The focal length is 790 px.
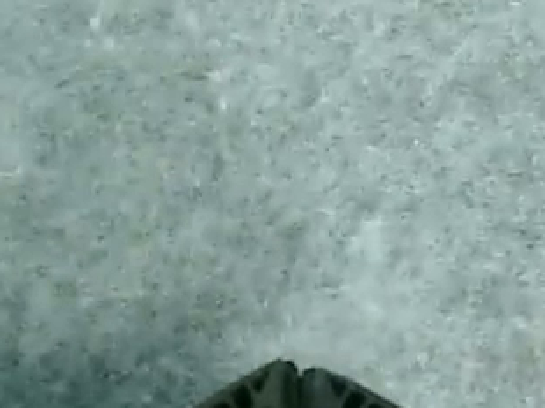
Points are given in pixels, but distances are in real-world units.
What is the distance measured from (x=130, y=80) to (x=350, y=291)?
67mm

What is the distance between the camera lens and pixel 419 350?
155 mm

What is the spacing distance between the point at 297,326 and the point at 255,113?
0.048 m

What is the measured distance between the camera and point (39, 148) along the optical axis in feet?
0.571

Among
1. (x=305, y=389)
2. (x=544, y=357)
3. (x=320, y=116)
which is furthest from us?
(x=320, y=116)

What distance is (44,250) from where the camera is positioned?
0.166 meters

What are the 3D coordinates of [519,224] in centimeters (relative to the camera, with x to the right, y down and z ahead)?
(5.2, 0.4, 16.4)

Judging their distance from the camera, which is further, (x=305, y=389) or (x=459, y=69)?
(x=459, y=69)

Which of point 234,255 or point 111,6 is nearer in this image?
point 234,255

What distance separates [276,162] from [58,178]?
0.147ft

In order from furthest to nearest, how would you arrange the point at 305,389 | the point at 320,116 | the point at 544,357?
1. the point at 320,116
2. the point at 544,357
3. the point at 305,389

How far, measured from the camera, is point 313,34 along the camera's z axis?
7.22 inches

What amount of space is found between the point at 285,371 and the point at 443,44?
95mm

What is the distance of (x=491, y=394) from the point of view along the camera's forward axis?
5.97 inches

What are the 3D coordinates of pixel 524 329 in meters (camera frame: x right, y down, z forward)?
(0.051, 0.026, 0.156)

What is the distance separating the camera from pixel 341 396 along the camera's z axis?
0.374 feet

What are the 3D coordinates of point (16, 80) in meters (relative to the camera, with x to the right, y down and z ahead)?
(-0.054, -0.026, 0.180)

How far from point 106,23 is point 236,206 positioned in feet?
0.174

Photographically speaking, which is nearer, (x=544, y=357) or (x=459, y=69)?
(x=544, y=357)

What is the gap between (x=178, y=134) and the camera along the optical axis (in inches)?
6.86

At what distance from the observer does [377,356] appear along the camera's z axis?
0.509 ft

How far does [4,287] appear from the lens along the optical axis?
0.537 feet

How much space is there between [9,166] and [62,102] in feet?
0.057
